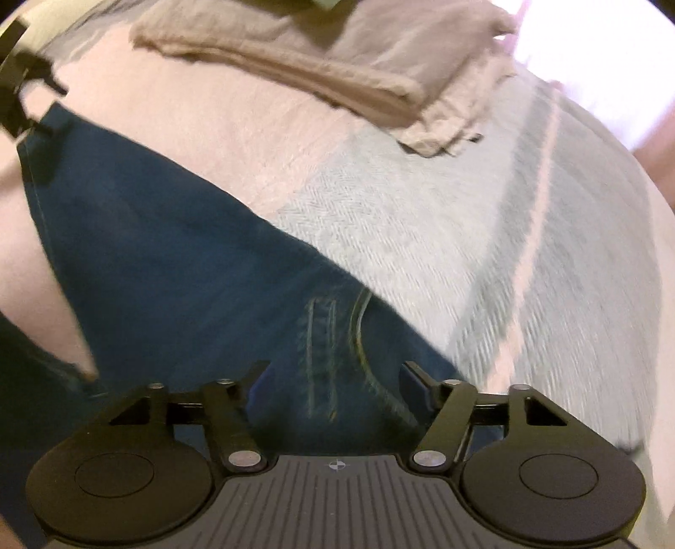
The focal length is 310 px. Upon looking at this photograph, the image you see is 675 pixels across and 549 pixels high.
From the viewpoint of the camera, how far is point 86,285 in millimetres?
216

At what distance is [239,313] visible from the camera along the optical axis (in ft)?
0.730

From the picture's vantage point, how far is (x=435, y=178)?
32.4 cm

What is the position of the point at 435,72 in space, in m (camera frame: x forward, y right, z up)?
(0.300, 0.134, 0.268)

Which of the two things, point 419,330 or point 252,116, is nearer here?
point 419,330

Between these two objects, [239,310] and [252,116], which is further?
[252,116]

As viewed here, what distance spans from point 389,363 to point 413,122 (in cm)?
29.6

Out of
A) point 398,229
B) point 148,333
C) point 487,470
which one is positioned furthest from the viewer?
point 398,229

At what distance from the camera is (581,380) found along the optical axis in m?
0.235

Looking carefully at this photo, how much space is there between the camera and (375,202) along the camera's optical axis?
0.302 meters

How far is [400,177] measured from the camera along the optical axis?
319 millimetres

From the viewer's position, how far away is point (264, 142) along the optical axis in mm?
328

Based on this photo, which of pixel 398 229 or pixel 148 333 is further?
pixel 398 229

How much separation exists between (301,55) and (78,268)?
37.6 centimetres

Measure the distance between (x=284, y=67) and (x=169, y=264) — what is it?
332mm

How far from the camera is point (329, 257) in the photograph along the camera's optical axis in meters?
0.271

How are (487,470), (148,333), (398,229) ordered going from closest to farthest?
(487,470)
(148,333)
(398,229)

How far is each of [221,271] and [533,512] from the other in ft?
0.788

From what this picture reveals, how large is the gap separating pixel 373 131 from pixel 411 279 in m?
0.205

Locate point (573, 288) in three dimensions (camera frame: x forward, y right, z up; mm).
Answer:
(281, 289, 1)

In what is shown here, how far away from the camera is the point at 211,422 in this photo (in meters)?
0.070

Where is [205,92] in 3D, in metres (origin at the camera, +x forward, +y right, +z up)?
(0.369, -0.180, 0.292)

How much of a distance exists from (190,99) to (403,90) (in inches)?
11.65
